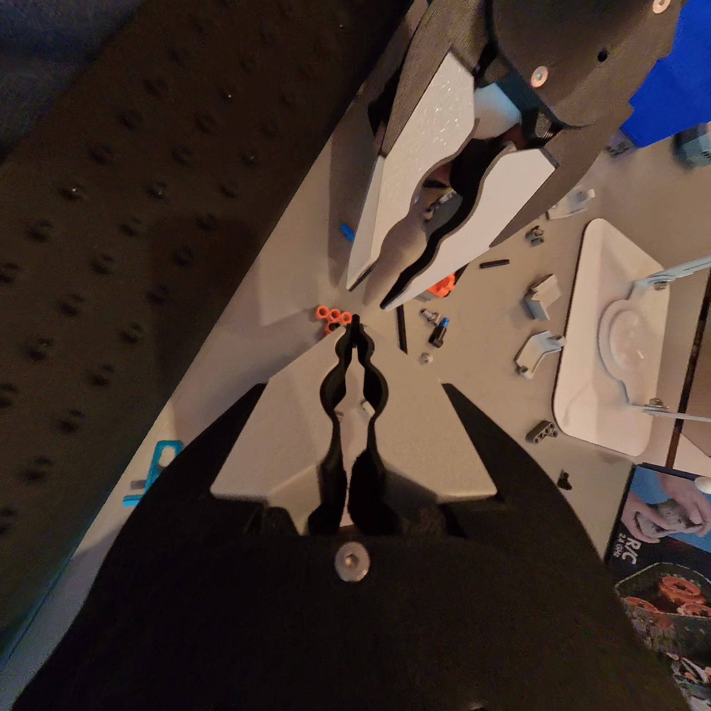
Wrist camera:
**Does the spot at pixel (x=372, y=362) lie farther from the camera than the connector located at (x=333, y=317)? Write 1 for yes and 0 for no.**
0

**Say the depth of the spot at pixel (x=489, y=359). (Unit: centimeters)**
That's 25.0 centimeters.

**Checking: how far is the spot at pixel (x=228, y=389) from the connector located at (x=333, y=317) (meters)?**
Approximately 0.077 meters.

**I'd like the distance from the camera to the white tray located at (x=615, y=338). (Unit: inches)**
Depth: 11.9 inches.

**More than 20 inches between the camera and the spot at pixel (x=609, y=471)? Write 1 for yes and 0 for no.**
0

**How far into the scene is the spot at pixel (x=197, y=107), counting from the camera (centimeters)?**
Depth: 14.7 centimeters.

